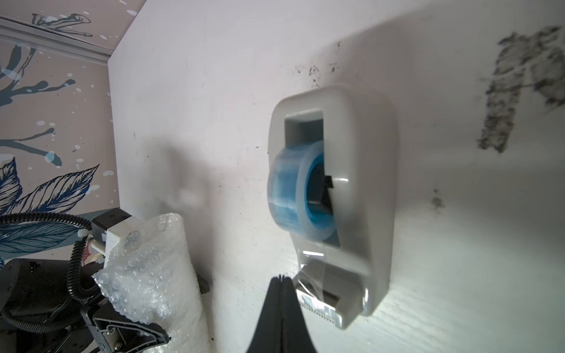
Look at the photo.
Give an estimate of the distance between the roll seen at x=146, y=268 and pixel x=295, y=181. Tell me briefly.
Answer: Straight-line distance, the roll seen at x=146, y=268 to pixel x=295, y=181: 0.184 meters.
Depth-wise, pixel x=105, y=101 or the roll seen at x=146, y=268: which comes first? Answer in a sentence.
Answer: Of the two, pixel x=105, y=101 and the roll seen at x=146, y=268, the one nearest the camera is the roll seen at x=146, y=268.
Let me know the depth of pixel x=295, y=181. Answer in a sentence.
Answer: The camera's distance to pixel x=295, y=181 comes out to 0.086 meters.
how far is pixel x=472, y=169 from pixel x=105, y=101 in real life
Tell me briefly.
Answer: Straight-line distance, pixel x=105, y=101 to pixel x=472, y=169: 0.882 meters.
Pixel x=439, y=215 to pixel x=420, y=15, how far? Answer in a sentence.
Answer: The direct distance between pixel x=439, y=215 and pixel x=420, y=15 works out to 0.096 meters.
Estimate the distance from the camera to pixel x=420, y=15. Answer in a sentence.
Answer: From the viewpoint of this photo, pixel x=420, y=15 is 0.101 meters away.
